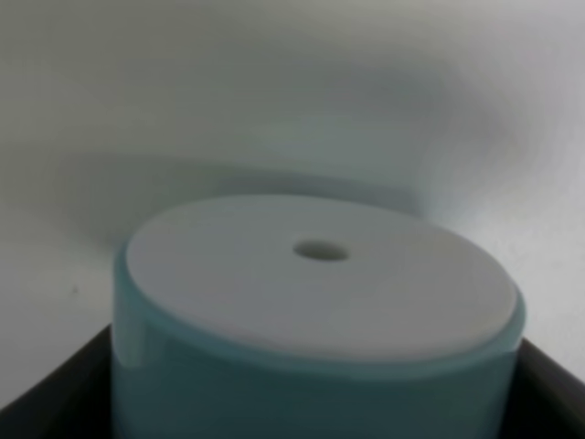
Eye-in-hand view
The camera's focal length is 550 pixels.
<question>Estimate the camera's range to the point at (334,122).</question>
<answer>13.9 cm</answer>
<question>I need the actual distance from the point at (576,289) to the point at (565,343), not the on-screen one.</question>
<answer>1.6 cm</answer>
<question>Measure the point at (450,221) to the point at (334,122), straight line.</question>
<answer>4.0 cm</answer>
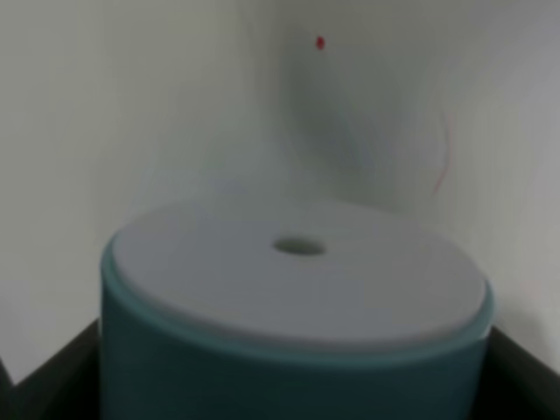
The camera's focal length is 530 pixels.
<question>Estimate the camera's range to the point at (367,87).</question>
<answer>20.4 cm</answer>
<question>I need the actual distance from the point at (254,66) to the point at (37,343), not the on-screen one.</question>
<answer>17.4 cm</answer>
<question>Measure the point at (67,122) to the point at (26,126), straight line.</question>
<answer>2.0 cm</answer>
